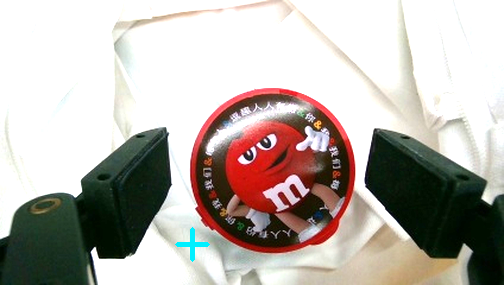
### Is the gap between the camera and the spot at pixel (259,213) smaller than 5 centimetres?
no

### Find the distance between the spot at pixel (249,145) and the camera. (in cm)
9.8

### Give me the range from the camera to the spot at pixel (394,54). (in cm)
14.3

